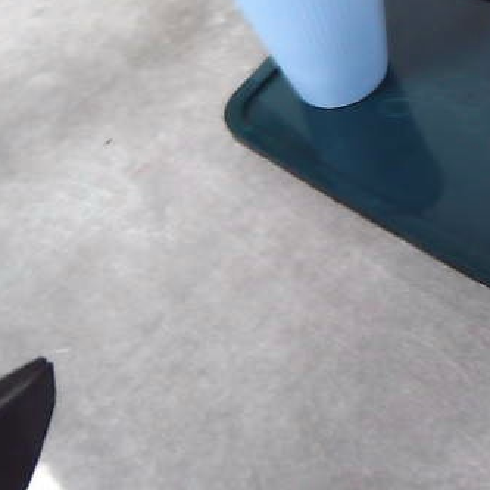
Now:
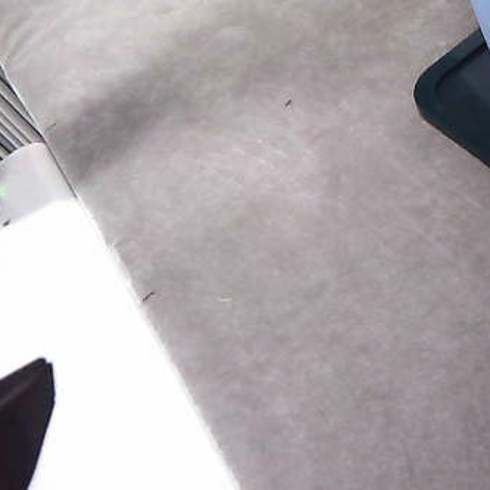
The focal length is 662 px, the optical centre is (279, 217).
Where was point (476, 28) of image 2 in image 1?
[269, 52]
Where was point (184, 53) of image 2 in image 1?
out of view
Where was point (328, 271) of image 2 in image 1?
[163, 302]
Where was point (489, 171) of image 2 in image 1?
[299, 182]
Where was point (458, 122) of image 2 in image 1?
[266, 140]
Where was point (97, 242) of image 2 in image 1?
out of view
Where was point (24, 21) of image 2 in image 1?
out of view
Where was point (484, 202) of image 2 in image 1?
[298, 211]
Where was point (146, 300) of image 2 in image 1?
out of view
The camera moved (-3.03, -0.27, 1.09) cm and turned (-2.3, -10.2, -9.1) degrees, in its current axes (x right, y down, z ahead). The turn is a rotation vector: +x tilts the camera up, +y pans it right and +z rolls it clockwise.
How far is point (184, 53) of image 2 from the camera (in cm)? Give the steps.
Match in image 1: out of view, so can't triangulate
Depth by eye ≈ 52.8 cm
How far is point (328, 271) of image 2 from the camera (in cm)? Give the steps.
Match in image 1: (163, 302)
Lens distortion: small
Corrected for the turn = (163, 302) rotated by (2.3, 10.2, 9.1) degrees = (272, 264)
Disparity in x = 272 − 328 = -56 px
Pixels from centre = 272 − 279 = -7 px
Depth = (focal length × move right − pixels from centre × move ahead) / disparity = (662 × (-3.03) − (-7) × 1.09) / (-56) = (-2005.86 − (-7.63)) / (-56) = -1998.23 / (-56) = 35.7 cm
